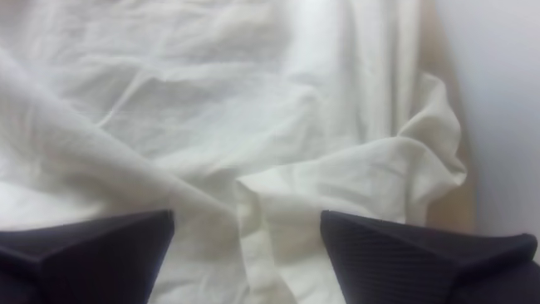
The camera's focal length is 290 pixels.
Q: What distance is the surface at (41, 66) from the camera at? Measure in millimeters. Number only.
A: 140
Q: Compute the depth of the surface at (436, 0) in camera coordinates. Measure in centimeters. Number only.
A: 54
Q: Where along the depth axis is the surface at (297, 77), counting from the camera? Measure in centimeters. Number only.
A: 21
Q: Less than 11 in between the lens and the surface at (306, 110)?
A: Yes.
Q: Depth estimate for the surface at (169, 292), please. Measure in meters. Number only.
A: 0.16
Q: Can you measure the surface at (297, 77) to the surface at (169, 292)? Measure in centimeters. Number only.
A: 17
